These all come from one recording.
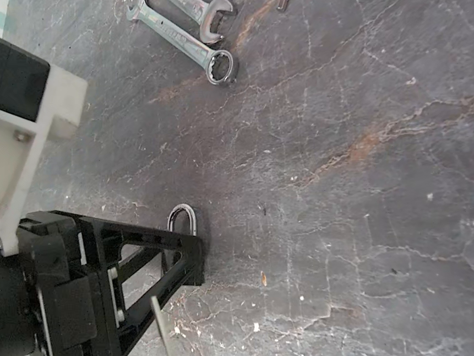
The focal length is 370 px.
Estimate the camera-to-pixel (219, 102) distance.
It's 0.252 m away.
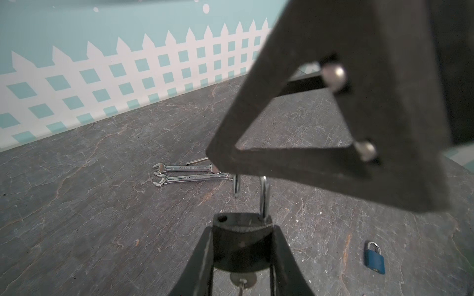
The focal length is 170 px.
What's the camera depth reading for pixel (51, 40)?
The depth is 0.338 m.
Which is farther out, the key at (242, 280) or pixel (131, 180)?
Pixel (131, 180) sits farther back.
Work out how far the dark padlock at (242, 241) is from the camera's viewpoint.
About 0.084 m from the camera.
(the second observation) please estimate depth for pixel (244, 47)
About 0.628 m from the camera.
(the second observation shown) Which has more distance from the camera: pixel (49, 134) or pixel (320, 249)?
Pixel (49, 134) is the farther one.
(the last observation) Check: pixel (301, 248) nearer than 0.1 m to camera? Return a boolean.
false
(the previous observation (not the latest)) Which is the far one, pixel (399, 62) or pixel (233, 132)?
Farther: pixel (233, 132)
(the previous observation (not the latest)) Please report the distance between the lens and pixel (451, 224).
Around 0.156 m.
